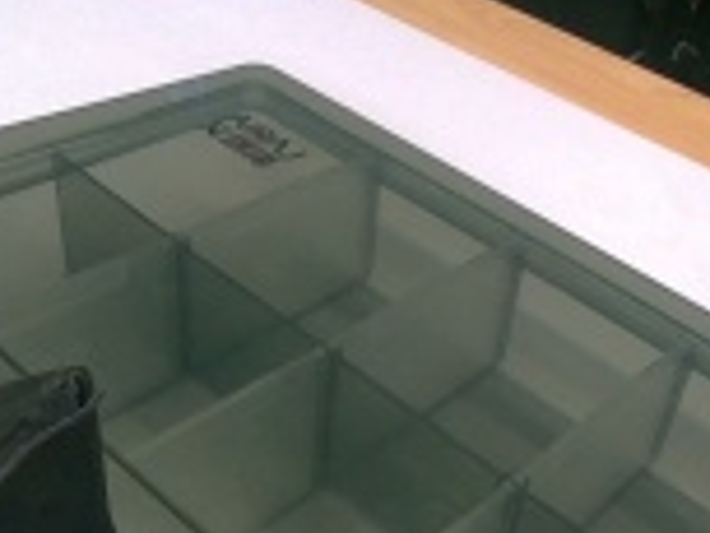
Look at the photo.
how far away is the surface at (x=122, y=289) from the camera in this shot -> 22.3 centimeters, roughly.
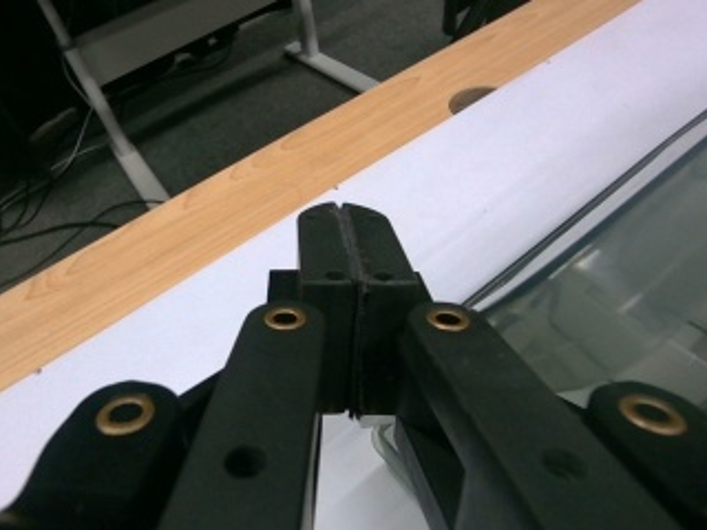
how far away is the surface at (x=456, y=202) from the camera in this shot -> 28.9 centimeters, roughly.
